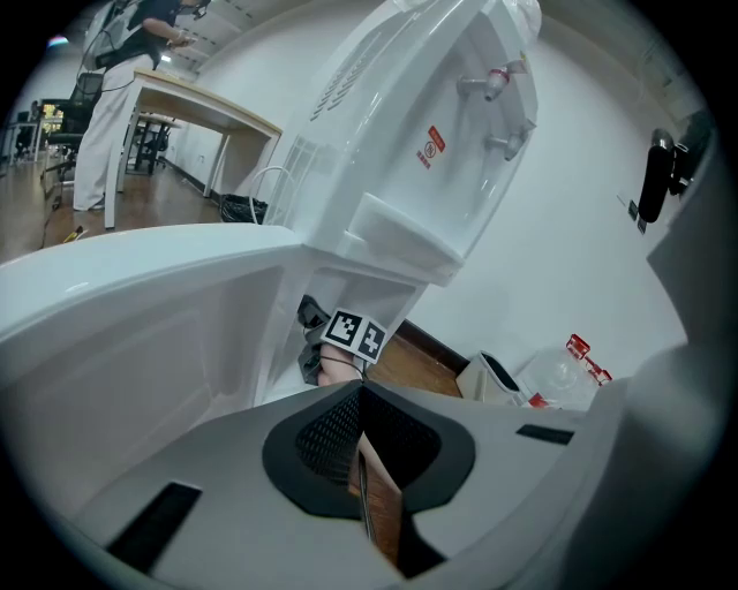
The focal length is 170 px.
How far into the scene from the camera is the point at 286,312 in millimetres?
178

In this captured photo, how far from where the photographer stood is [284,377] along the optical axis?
0.368 metres

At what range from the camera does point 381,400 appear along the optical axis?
0.268ft

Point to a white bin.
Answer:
(496,375)

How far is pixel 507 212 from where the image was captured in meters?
0.582

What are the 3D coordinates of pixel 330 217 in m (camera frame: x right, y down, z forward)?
(-0.028, -0.058, 0.125)

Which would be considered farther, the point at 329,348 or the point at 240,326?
the point at 329,348

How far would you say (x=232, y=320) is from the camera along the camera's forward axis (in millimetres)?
135

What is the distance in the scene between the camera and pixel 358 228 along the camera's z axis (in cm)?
14.1

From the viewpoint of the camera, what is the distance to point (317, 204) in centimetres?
12.2

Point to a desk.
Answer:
(174, 98)

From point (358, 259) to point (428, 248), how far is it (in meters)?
0.076

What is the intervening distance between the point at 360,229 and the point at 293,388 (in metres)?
0.405

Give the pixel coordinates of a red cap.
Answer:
(579, 345)

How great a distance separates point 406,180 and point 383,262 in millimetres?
92

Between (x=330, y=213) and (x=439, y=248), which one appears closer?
(x=330, y=213)

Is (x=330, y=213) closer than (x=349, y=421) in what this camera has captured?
No

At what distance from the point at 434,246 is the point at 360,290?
0.946 feet

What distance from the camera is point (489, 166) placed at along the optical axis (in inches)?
8.17

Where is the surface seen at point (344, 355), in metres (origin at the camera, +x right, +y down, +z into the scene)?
(-0.036, 0.101, 0.267)
